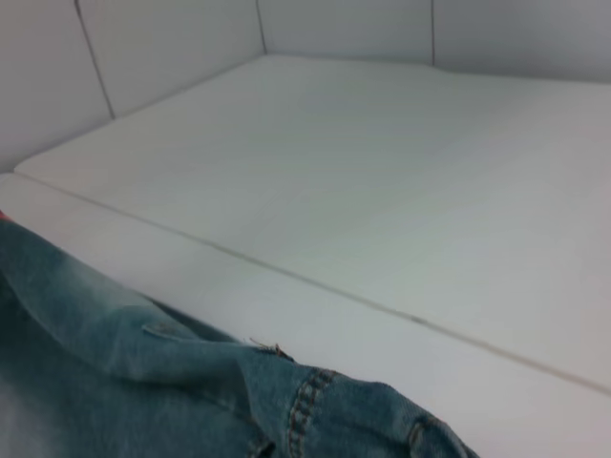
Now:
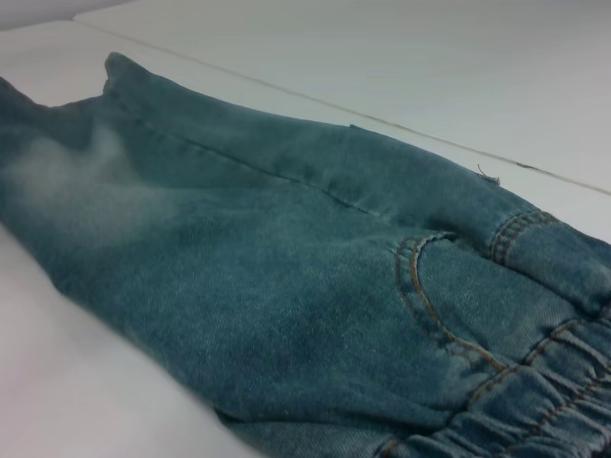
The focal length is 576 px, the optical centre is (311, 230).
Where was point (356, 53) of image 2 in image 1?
[276, 183]
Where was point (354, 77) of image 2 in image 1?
[272, 216]
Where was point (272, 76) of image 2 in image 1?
[197, 224]
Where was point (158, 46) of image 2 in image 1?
[92, 195]
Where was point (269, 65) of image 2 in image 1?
[195, 209]
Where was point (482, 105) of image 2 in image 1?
[385, 240]
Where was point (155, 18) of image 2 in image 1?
[89, 157]
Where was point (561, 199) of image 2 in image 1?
[448, 358]
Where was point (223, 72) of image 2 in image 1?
[152, 224]
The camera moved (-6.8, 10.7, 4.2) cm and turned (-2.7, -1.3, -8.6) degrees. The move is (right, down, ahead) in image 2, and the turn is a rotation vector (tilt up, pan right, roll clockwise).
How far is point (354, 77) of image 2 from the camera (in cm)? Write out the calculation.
In image 1: (272, 216)
Lens distortion: small
Without the rotation = (272, 216) rotated by (2.7, 1.3, 8.6) degrees = (290, 184)
Parallax in y = 184 - 77 = 107 px
Pixels from centre = 184 - 230 = -46 px
Depth = (focal length × move down - pixels from centre × move ahead) / parallax = (576 × 10.7 - (-46) × 4.2) / 107 = (6163.2 - (-193.2)) / 107 = 6356.4 / 107 = 59.4 cm
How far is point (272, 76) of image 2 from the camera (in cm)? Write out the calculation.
In image 1: (197, 224)
Lens distortion: small
Without the rotation = (197, 224) rotated by (2.7, 1.3, 8.6) degrees = (214, 181)
Parallax in y = 181 - 76 = 105 px
Pixels from centre = 181 - 230 = -49 px
Depth = (focal length × move down - pixels from centre × move ahead) / parallax = (576 × 10.7 - (-49) × 4.2) / 105 = (6163.2 - (-205.8)) / 105 = 6369 / 105 = 60.7 cm
